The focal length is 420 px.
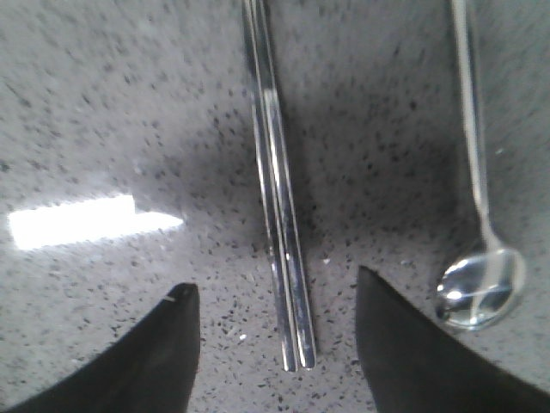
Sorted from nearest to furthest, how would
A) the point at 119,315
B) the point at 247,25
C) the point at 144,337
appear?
the point at 144,337
the point at 247,25
the point at 119,315

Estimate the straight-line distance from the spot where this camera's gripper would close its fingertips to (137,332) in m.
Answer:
0.043

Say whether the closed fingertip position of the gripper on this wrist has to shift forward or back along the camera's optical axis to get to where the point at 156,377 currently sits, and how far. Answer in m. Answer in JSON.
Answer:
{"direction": "back", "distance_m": 0.036}

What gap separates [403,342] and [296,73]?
0.337ft

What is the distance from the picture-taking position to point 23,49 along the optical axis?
146 mm

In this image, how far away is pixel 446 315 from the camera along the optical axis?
18.0 centimetres

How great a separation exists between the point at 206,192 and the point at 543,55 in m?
0.135

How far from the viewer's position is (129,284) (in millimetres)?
167

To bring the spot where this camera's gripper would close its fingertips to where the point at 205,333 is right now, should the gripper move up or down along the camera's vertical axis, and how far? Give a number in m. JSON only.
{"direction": "down", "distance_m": 0.024}

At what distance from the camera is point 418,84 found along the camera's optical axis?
0.157 m

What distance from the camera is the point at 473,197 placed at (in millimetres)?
168

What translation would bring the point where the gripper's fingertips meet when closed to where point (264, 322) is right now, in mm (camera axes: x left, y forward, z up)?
(6, 59, -20)

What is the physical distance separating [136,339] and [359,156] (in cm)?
10.7

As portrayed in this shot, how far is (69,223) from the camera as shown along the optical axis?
0.525 ft

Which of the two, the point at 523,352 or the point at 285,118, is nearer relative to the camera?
the point at 285,118

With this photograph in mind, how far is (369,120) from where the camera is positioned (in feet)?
0.521

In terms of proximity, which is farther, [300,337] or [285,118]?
[300,337]

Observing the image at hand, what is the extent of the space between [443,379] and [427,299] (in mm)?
116

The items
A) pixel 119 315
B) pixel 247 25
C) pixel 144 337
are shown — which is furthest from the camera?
pixel 119 315

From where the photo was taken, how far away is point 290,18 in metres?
0.149

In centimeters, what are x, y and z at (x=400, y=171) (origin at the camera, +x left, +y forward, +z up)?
(-4.9, 16.4, 1.0)

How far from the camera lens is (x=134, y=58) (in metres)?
0.149

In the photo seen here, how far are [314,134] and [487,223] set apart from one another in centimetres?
7.9

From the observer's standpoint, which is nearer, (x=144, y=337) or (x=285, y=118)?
(x=144, y=337)

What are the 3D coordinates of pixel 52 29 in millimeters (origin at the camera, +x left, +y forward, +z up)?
(75, 145, 57)

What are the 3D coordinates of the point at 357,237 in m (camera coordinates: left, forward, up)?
(-0.034, 0.169, -0.017)

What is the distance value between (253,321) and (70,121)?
10.4 cm
